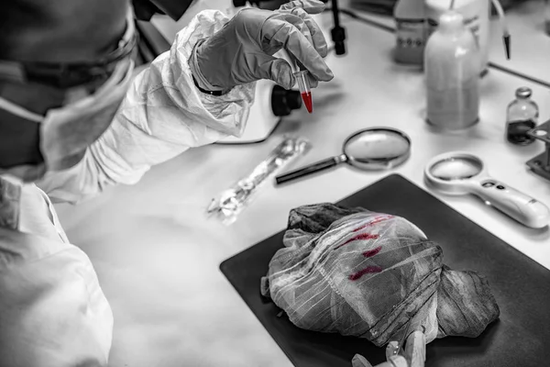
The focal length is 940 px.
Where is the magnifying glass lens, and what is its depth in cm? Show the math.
Position in the image: (377, 146)
Edges: (345, 148), (410, 143)
Apparent span = √((410 − 345)² + (148 − 143)²) = 65 px
Real span ≈ 9.1 cm
Depth = focal length × real span ÷ apparent span = 940 × 9.1 ÷ 65 = 131.6 cm
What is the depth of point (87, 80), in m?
0.85
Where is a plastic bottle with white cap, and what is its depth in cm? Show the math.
Position in the image: (452, 74)
Edges: (451, 10), (453, 129)
Apparent span = √((453 − 451)² + (129 − 10)²) = 119 px
Real span ≈ 16.3 cm
Depth = focal length × real span ÷ apparent span = 940 × 16.3 ÷ 119 = 128.8 cm
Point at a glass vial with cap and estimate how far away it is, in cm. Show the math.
Position in the image: (521, 117)
Edges: (517, 144), (525, 87)
Apparent span = √((525 − 517)² + (144 − 87)²) = 58 px
Real span ≈ 7.7 cm
Depth = focal length × real span ÷ apparent span = 940 × 7.7 ÷ 58 = 124.8 cm
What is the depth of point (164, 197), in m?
1.31
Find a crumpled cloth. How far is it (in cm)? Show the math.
Position in the image: (371, 277)
Edges: (276, 253), (498, 310)
Apparent span = √((498 − 276)² + (310 − 253)²) = 229 px
Real span ≈ 25.6 cm
Depth = focal length × real span ÷ apparent span = 940 × 25.6 ÷ 229 = 105.1 cm
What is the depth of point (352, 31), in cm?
162.3
